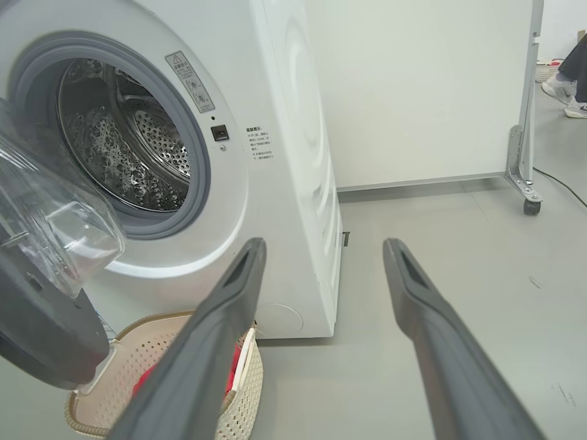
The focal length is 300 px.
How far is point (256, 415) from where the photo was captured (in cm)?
53.0

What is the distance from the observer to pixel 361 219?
1.021 metres

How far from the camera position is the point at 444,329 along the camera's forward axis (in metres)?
0.070

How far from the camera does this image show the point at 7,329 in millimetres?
228

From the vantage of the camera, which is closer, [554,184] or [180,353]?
[180,353]

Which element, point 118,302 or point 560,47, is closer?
point 118,302

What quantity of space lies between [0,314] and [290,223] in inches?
12.90

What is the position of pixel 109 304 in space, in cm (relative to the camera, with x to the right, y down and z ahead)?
(-39.7, 18.3, 66.4)

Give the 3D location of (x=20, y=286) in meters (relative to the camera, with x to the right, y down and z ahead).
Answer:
(-0.213, 0.052, 0.238)

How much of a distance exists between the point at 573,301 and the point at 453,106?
0.608m

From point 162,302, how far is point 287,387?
0.298 m

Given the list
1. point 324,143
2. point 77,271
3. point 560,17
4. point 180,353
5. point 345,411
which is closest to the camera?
point 180,353

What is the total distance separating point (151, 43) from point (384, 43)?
688 mm

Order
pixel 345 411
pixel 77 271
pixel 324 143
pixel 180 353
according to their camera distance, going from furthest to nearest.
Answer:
pixel 324 143, pixel 345 411, pixel 77 271, pixel 180 353

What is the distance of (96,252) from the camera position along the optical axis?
30.2 centimetres

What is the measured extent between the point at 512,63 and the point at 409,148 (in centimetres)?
35.9

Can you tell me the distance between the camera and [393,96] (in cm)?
90.1

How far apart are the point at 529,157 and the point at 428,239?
470 mm

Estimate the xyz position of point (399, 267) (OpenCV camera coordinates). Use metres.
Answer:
(0.033, 0.015, 0.094)

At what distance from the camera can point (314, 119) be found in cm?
62.4

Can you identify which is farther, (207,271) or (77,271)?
(207,271)

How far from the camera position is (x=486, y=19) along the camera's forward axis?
29.62 inches

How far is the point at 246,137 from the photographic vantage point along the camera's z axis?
1.322ft
